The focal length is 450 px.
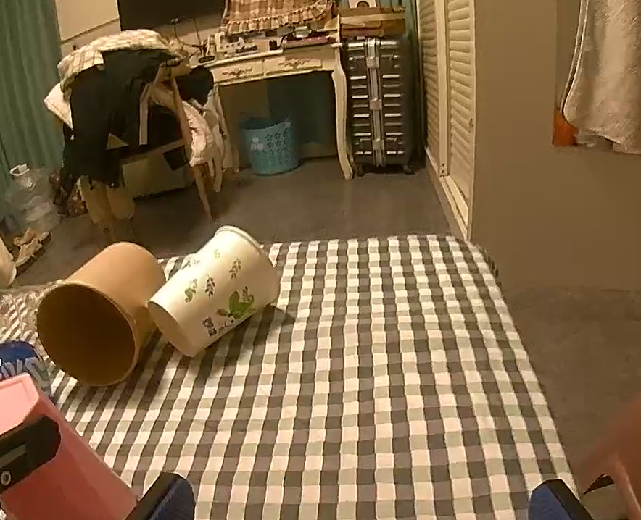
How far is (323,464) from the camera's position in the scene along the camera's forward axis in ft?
0.71

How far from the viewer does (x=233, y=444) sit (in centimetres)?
23.6

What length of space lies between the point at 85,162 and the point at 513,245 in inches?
59.93

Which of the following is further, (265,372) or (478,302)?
(478,302)

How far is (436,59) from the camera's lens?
5.860 feet

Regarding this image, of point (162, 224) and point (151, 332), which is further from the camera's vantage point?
point (162, 224)

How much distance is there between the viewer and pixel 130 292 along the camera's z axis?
0.977ft

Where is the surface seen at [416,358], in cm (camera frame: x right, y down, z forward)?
(6.2, 6.3, 27.9)

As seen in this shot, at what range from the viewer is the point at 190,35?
7.766ft

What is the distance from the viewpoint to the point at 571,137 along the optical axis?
38.80 inches

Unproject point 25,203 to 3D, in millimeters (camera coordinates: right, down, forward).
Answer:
(-1800, -443, 2306)

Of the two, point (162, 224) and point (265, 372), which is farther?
point (162, 224)

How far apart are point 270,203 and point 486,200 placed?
1188 mm

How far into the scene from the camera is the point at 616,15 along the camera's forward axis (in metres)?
0.77

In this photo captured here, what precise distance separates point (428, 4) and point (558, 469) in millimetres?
2135

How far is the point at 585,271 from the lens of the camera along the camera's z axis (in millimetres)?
1165

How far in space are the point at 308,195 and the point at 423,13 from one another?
111.5 cm

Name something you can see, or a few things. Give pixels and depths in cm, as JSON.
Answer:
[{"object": "pink cup", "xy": [64, 494], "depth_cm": 15.5}, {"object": "cloth", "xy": [363, 413], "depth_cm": 24.5}]
